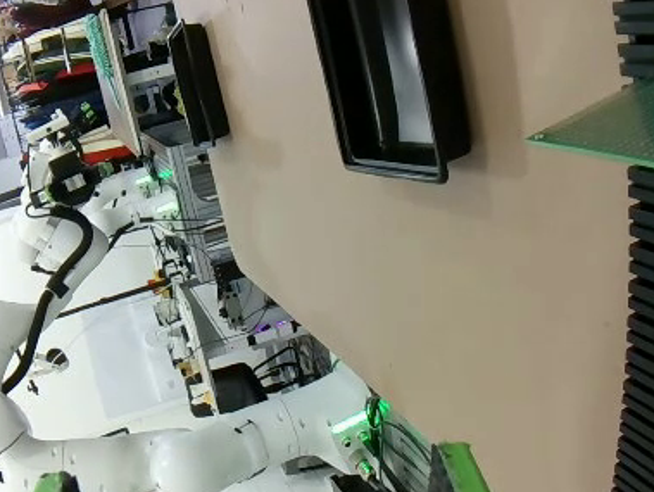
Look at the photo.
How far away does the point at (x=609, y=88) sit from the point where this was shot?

About 24.7 centimetres from the camera.

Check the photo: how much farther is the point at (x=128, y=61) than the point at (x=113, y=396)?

52.7 centimetres behind.

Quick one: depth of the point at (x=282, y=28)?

It's roughly 57.8 centimetres from the lens.

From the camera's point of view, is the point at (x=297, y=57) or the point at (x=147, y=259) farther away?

The point at (x=147, y=259) is further away.

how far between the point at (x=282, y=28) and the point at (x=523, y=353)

I'd say 38.3 centimetres.

